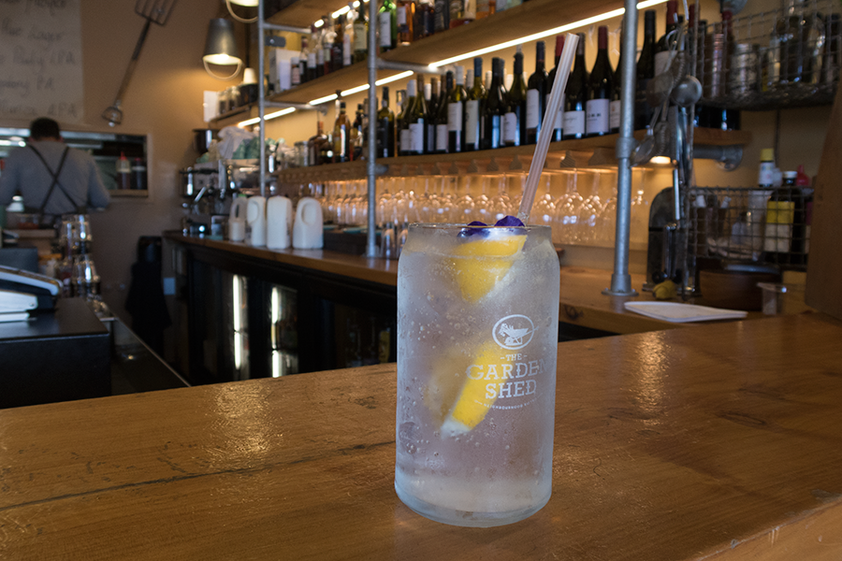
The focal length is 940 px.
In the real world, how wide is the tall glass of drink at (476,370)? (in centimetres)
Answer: 7.4 cm
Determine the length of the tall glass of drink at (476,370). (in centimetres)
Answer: 14.0 cm
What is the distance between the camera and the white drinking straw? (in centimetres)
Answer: 46.6 cm
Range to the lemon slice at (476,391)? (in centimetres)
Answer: 44.0 cm
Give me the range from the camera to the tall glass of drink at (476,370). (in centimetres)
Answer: 43.9 cm
